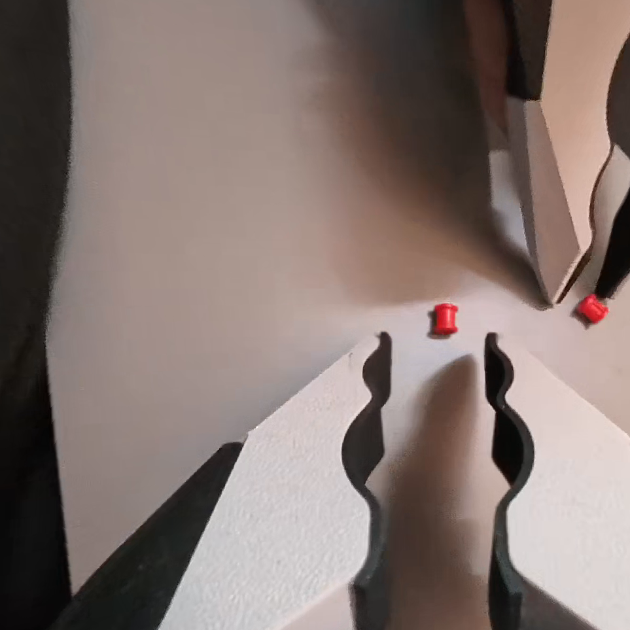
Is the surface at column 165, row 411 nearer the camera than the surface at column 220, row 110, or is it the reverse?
The surface at column 165, row 411, it seems.
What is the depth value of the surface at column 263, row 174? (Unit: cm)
That's 17.1 centimeters.
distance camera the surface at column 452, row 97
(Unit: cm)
I'd say 18.1 centimeters.
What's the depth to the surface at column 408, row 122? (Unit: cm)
Depth: 17.8 centimeters.
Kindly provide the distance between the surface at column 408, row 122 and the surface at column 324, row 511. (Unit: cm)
I get 13.8 centimeters.
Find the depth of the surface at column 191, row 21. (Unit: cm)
The camera is 18.3 centimeters from the surface at column 191, row 21.
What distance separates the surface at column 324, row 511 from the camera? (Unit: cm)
Looks like 7.8 centimeters.
